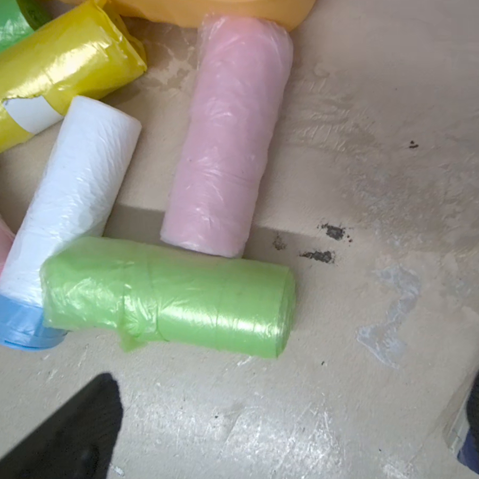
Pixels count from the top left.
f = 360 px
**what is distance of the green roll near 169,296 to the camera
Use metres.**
0.200

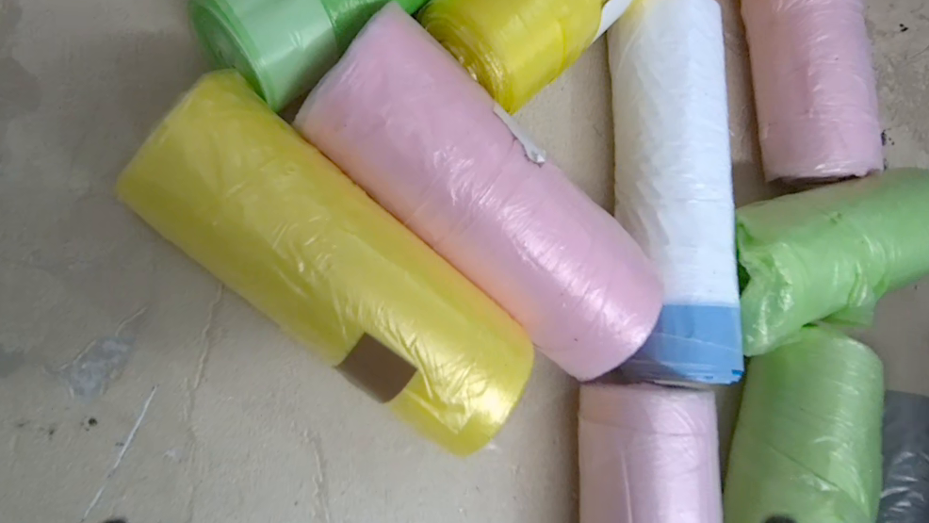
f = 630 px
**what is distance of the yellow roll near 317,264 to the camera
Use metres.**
0.173

